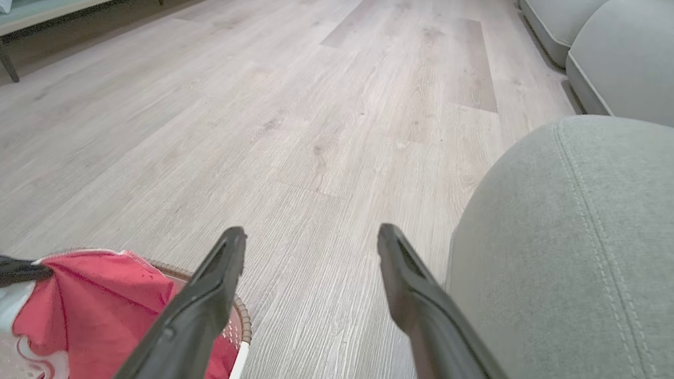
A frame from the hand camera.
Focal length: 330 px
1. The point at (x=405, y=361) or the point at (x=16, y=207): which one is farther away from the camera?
the point at (x=16, y=207)
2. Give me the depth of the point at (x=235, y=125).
89.7 centimetres
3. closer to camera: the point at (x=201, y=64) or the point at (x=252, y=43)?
the point at (x=201, y=64)
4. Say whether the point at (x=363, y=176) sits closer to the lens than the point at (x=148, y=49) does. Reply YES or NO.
YES
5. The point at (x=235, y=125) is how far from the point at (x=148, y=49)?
66.1 centimetres
